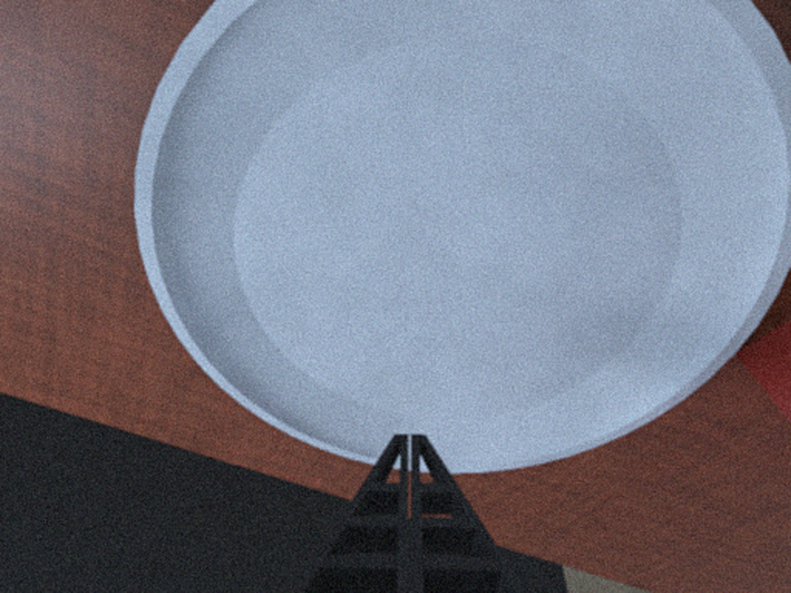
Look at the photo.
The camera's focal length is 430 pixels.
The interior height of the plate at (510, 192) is 0.01 m.
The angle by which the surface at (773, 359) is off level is 90 deg.
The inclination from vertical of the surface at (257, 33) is 58 deg.
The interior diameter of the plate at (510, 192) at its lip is 0.18 m.
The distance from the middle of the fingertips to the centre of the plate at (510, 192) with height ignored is 0.02 m.
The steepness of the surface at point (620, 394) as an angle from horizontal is 24 deg.
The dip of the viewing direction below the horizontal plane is 53 deg.
